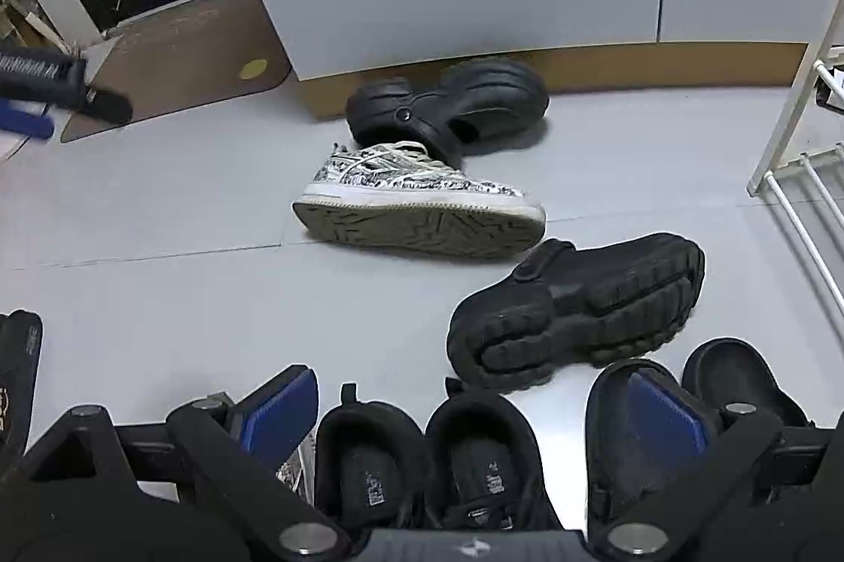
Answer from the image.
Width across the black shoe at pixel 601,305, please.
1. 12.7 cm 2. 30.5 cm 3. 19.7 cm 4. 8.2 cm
1
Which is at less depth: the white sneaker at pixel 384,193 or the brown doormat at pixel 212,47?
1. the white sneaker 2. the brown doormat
1
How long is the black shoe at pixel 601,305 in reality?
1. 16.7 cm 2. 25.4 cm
2
